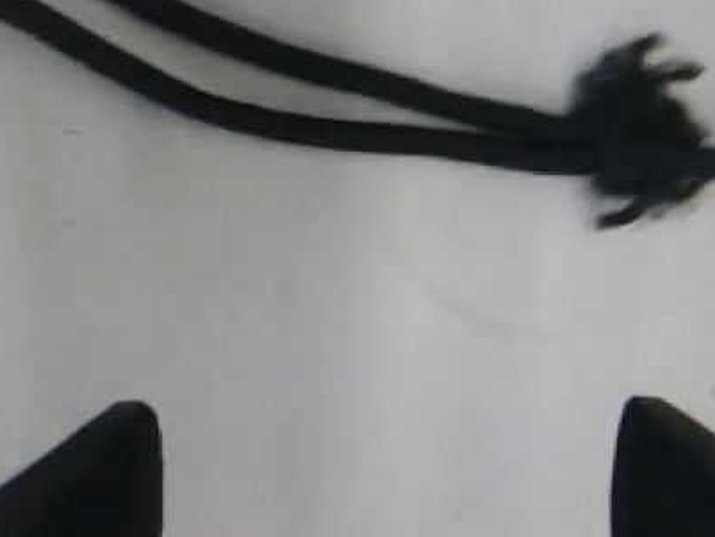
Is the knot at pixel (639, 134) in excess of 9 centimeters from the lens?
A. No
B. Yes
B
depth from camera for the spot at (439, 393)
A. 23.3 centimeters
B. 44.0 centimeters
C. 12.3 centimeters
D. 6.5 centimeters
A
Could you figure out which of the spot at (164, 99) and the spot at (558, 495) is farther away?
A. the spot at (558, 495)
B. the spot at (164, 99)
A
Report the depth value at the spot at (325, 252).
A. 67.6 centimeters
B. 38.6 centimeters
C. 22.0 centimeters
C
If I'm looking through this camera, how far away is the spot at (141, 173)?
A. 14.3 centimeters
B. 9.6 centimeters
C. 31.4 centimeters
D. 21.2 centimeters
D
